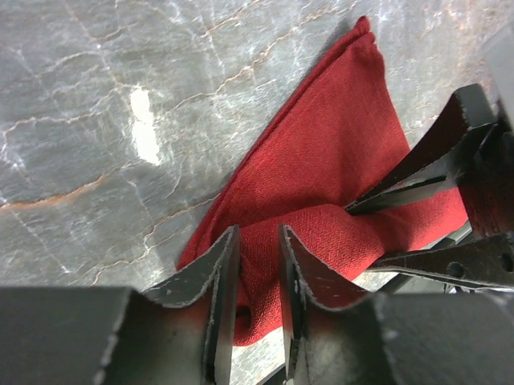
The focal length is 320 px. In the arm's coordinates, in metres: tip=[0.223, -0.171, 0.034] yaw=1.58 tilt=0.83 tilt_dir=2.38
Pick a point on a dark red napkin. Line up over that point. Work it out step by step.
Dark red napkin: pixel (334, 139)
Spot straight below the gripper: (227, 216)
Gap right in the image ≈ 0.082 m
Gap up in the image ≈ 0.033 m
Image right, in the arm's axes = (cos(yaw), sin(yaw)) = (cos(1.58), sin(1.58)) = (-0.009, 1.000)
Image up, in the arm's axes = (-sin(yaw), cos(yaw)) = (-1.000, -0.009)
Move = gap right · image right + gap up · image up = 0.082 · (-0.009, 1.000) + 0.033 · (-1.000, -0.009) = (-0.034, 0.082) m
Target = tip + move = (0.223, -0.171) + (-0.034, 0.082) = (0.189, -0.089) m
Length of the move = √((-0.034)² + 0.082²) = 0.089 m
Lined up before moving (within 0.02 m)? 0.089 ≥ 0.02, so no
